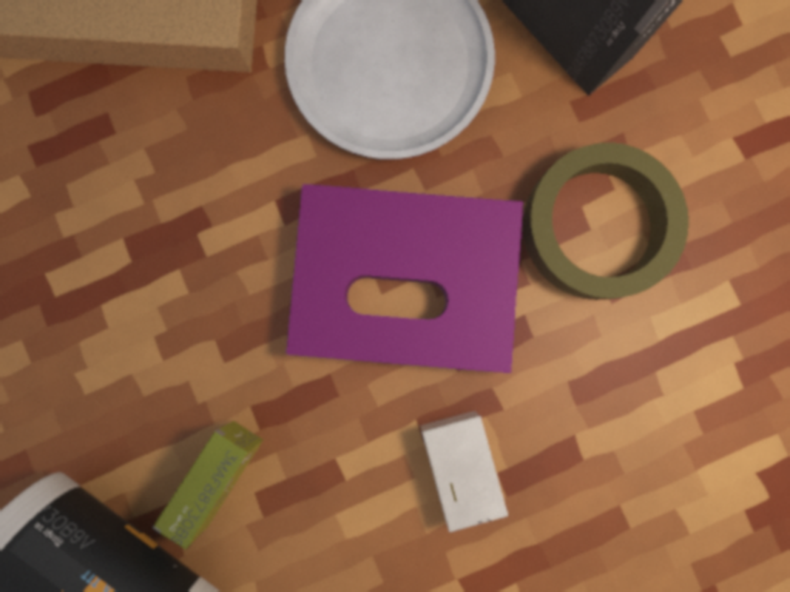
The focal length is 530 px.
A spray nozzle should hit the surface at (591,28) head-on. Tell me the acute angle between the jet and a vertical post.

Approximately 90 degrees

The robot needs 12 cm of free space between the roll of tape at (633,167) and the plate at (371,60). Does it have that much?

Nope

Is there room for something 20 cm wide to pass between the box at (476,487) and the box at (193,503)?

Nope

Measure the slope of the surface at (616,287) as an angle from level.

Approximately 0 degrees

